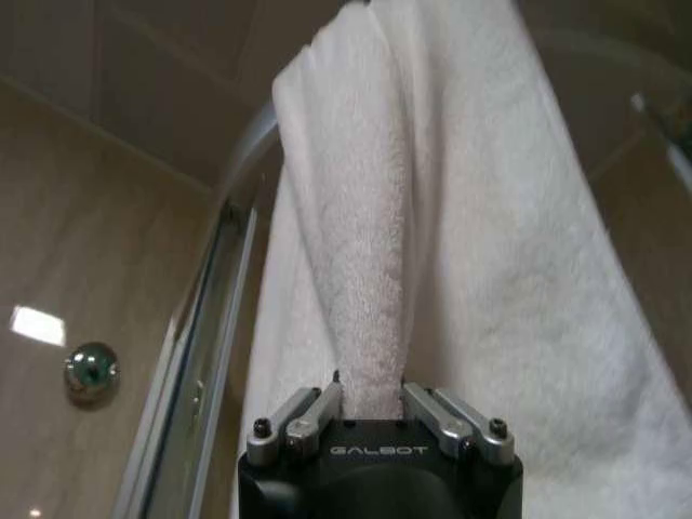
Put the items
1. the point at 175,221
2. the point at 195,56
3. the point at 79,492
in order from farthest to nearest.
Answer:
the point at 175,221 → the point at 195,56 → the point at 79,492

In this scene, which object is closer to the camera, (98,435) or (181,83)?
(98,435)

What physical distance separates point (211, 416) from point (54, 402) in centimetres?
51.9

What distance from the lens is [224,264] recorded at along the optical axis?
18.08 inches

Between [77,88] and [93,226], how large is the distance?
27.6cm

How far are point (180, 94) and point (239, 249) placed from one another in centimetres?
56.3

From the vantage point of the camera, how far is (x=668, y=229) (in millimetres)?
763

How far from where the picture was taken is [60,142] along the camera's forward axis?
84.4cm

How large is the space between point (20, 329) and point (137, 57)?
1.624 feet

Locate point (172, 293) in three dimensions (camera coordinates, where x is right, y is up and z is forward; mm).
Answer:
(-424, -54, 848)

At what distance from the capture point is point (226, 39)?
773 millimetres

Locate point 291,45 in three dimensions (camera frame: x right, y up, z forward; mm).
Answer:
(-123, 361, 772)

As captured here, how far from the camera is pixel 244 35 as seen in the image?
76.7 cm

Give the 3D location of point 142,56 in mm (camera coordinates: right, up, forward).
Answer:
(-474, 359, 806)

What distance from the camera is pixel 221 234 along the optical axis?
0.483 meters

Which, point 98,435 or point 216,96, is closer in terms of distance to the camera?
point 98,435

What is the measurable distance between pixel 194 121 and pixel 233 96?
0.130 metres

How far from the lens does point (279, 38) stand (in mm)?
768

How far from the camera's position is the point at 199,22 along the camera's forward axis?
0.756m

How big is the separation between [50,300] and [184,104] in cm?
43.8

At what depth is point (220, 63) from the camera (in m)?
0.806

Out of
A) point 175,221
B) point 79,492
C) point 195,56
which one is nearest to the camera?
point 79,492
